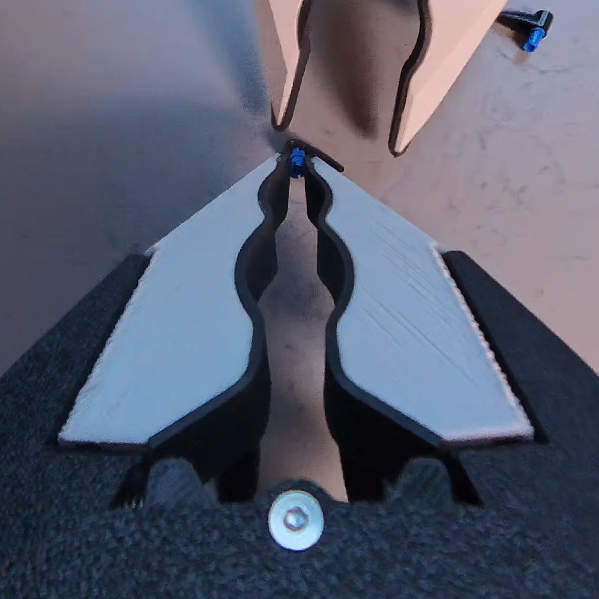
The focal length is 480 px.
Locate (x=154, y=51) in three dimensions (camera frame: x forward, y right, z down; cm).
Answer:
(17.3, -5.6, -9.8)

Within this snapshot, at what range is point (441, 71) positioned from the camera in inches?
5.36

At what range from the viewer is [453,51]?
131 mm

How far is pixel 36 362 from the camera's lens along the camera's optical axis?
0.08 metres

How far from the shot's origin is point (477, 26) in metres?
0.13

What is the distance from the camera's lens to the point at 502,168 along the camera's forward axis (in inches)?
6.74

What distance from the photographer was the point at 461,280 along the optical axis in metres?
0.09

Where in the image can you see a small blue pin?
(294,163)

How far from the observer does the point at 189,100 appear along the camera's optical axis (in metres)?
0.17

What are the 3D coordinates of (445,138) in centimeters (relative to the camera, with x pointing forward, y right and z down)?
(17.2, 5.5, -6.2)

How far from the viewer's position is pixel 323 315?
0.17 m
